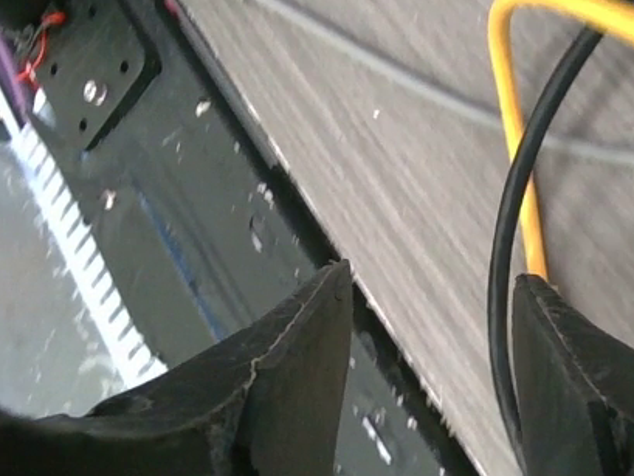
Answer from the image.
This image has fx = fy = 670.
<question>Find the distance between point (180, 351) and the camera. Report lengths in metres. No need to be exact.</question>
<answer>0.32 metres</answer>
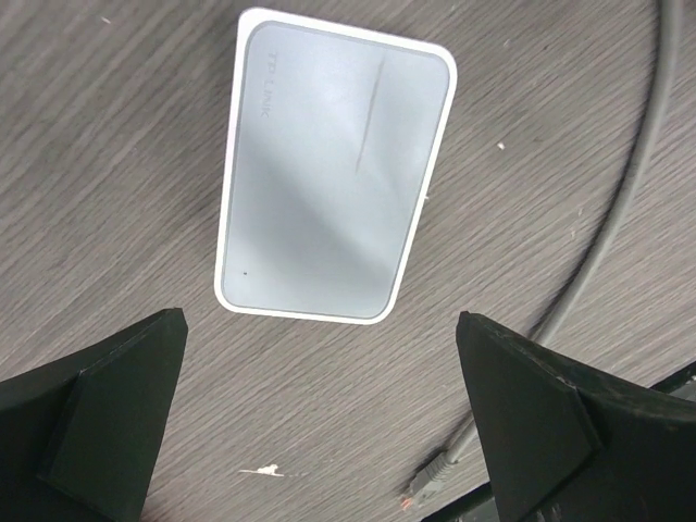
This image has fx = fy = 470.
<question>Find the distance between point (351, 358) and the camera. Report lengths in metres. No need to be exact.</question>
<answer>0.22 metres</answer>
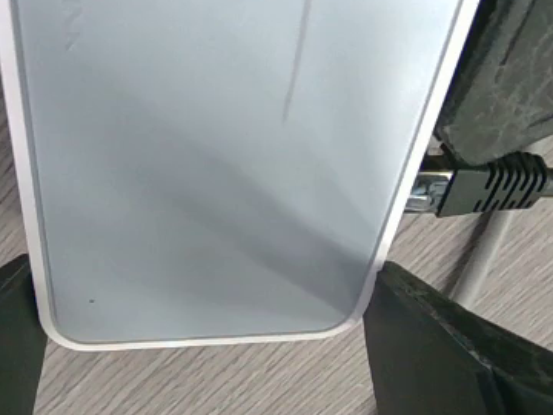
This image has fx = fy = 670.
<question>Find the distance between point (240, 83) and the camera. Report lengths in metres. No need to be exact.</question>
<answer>0.11 metres</answer>
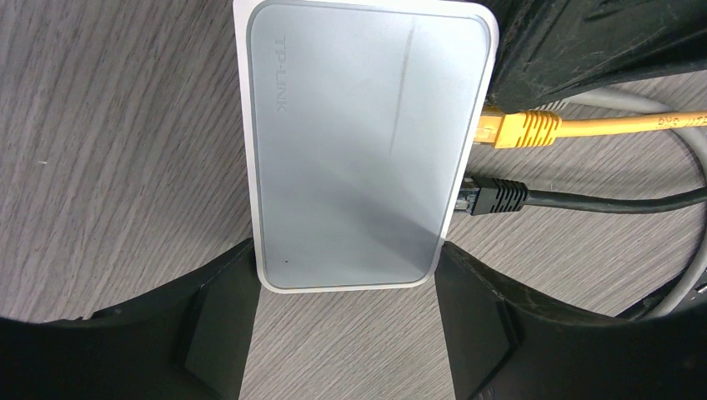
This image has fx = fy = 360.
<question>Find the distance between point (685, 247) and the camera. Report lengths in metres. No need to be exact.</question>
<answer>0.20 metres</answer>
